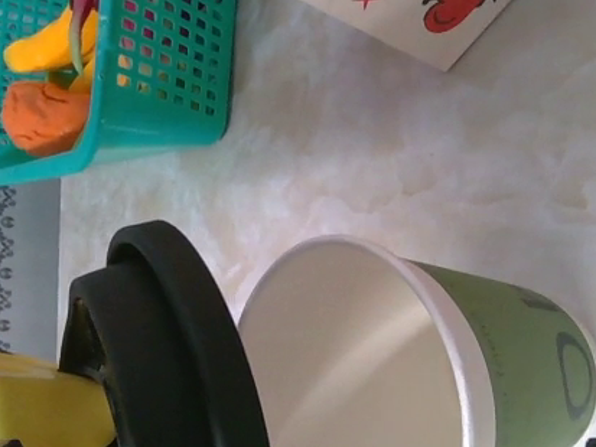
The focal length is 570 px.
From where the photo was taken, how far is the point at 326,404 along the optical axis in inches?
7.26

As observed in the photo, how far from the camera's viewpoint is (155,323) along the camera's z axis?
0.110m

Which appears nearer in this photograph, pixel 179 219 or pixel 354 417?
pixel 354 417

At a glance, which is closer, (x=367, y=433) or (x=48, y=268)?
(x=367, y=433)

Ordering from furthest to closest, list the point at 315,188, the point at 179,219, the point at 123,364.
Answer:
the point at 179,219 > the point at 315,188 > the point at 123,364

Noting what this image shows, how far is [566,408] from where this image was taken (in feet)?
0.543

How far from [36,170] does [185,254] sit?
0.300 m

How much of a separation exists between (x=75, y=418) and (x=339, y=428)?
0.083 meters

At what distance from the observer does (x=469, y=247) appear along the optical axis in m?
0.244

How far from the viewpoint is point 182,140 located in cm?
37.3

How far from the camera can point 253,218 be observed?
1.193ft

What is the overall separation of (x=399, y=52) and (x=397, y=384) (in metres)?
0.168

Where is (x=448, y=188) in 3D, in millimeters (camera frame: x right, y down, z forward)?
(67, -16, 256)

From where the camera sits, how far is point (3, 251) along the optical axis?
65.2 centimetres

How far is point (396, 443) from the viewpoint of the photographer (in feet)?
0.595

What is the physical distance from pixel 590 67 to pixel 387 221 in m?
0.110

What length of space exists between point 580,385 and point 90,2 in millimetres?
353

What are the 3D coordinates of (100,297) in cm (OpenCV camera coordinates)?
(-4.1, 1.5, 11.7)

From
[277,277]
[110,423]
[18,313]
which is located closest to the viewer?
[110,423]

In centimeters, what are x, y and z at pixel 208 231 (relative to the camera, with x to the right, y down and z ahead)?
(-6.3, 0.6, 40.3)

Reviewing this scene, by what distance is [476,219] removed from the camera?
242 millimetres

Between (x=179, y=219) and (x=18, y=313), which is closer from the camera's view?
(x=179, y=219)
